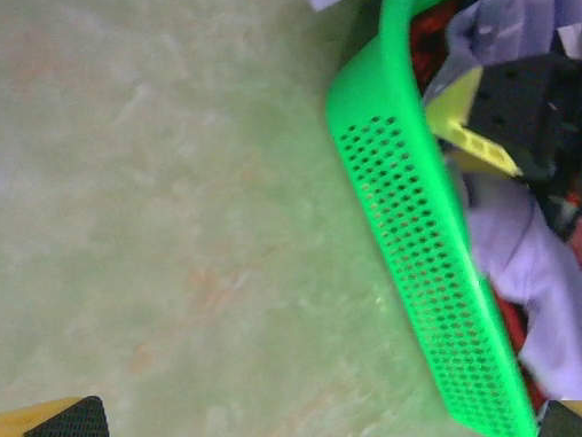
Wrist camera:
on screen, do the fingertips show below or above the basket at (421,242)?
In the shot, the fingertips are below the basket at (421,242).

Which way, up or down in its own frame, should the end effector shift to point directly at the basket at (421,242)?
The gripper should go down.

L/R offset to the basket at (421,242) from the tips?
Estimate: 0.059 meters to the right.

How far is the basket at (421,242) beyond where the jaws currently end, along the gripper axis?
Close to 0.175 meters.

